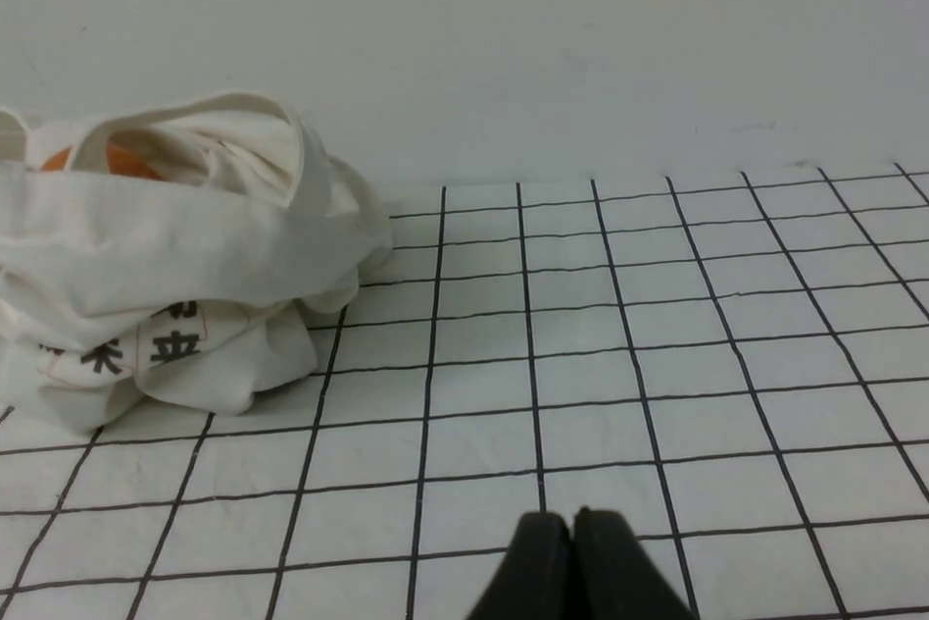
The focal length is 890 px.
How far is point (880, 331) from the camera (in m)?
0.427
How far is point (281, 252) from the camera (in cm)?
34.1
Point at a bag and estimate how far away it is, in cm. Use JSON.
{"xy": [132, 263], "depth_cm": 32.2}
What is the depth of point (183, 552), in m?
0.324
